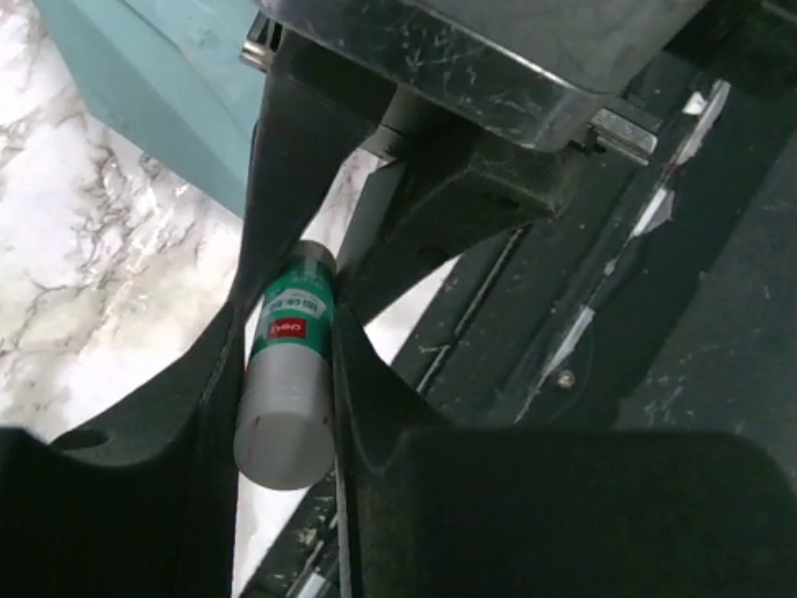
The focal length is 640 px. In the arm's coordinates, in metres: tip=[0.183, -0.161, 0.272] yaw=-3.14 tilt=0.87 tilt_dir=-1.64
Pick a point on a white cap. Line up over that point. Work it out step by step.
White cap: pixel (286, 391)
Spot straight below the gripper: (274, 265)
Error right in the image ≈ -0.002 m
Error up in the image ≈ -0.004 m
Image right, in the arm's axes = (cos(yaw), sin(yaw)) = (cos(-3.14), sin(-3.14)) = (-1.000, -0.002)
Image up, in the arm's axes = (-sin(yaw), cos(yaw)) = (0.002, -1.000)
Move = error right × image right + error up × image up = -0.002 × (-1.000, -0.002) + (-0.004) × (0.002, -1.000) = (0.002, 0.004) m
New position = tip + move = (0.183, -0.161) + (0.002, 0.004) = (0.185, -0.157) m
Distance to move = √(0.002² + 0.004²) = 0.004 m
Lined up before the move (within 0.02 m)? 0.004 < 0.02, so yes
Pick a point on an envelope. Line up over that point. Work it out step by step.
Envelope: pixel (141, 4)
Spot straight below the gripper: (274, 265)
Error right in the image ≈ -0.082 m
Error up in the image ≈ 0.160 m
Image right, in the arm's axes = (cos(yaw), sin(yaw)) = (cos(-3.14), sin(-3.14)) = (-1.000, -0.002)
Image up, in the arm's axes = (-sin(yaw), cos(yaw)) = (0.002, -1.000)
Move = error right × image right + error up × image up = -0.082 × (-1.000, -0.002) + 0.160 × (0.002, -1.000) = (0.082, -0.160) m
New position = tip + move = (0.183, -0.161) + (0.082, -0.160) = (0.265, -0.321) m
Distance to move = √(0.082² + (-0.160)²) = 0.180 m
Lined up before the move (within 0.02 m)? 0.180 ≥ 0.02, so no
